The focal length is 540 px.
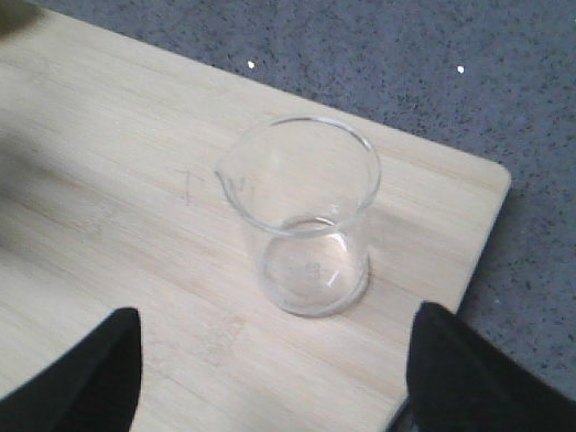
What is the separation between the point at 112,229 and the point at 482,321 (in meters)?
0.158

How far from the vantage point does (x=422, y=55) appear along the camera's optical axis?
0.313 meters

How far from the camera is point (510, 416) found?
75 millimetres

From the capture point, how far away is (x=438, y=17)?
0.333 meters

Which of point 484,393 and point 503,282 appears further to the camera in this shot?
point 503,282

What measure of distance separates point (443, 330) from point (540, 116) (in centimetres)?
21.8

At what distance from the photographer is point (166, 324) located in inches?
8.14

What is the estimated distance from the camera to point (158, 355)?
0.656 feet

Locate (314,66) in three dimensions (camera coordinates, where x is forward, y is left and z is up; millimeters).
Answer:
(315, -16, 88)

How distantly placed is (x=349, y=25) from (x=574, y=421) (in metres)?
0.299

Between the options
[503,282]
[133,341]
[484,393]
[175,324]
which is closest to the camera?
[484,393]

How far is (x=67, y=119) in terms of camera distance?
275mm

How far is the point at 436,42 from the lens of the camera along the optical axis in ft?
1.047

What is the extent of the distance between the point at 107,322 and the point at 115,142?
6.98 inches

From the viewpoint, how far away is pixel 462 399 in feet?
0.296

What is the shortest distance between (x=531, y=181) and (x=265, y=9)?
0.200 meters

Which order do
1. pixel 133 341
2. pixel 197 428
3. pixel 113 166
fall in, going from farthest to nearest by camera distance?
pixel 113 166 > pixel 197 428 > pixel 133 341

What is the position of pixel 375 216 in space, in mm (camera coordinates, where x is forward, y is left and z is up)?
(228, -37, 0)

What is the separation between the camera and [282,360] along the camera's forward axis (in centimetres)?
19.5

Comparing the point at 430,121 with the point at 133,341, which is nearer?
the point at 133,341

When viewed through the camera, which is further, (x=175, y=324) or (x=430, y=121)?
(x=430, y=121)

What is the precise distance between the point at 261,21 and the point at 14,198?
18.6 cm

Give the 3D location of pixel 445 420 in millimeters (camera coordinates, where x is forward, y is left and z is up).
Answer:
(98, -28, -36)
